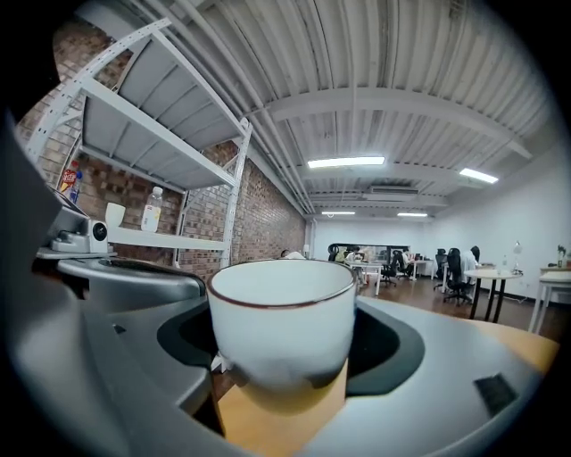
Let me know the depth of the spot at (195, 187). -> around 922 mm
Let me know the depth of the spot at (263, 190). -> around 2405 mm
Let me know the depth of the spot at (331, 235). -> around 4852 mm
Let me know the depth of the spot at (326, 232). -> around 4911 mm
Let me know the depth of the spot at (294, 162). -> around 2886 mm
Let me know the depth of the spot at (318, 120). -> around 1683 mm
